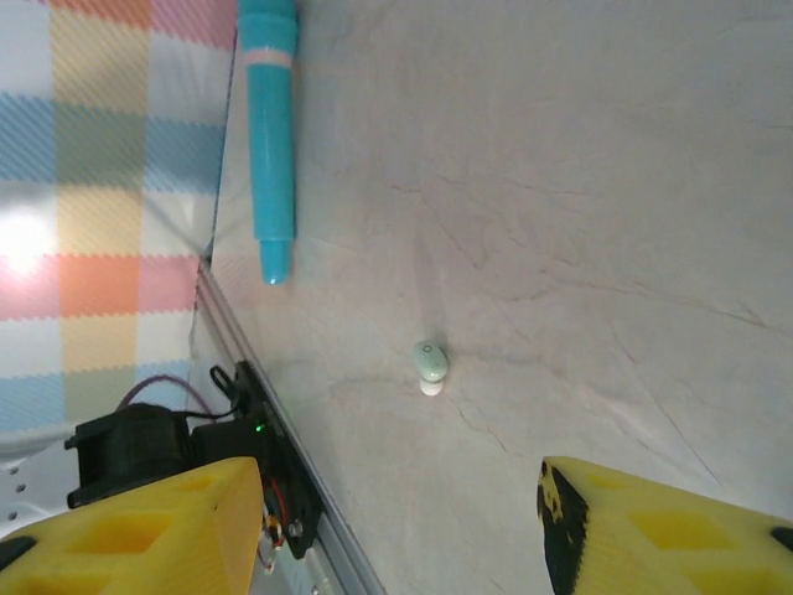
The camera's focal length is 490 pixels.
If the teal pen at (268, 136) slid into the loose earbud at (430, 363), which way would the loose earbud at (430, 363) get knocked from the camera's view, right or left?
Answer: Right
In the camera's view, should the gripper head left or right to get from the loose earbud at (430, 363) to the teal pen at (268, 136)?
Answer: Left
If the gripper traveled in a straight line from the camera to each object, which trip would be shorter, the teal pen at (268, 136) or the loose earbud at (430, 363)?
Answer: The loose earbud
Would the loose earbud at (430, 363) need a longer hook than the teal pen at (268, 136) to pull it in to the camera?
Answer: No
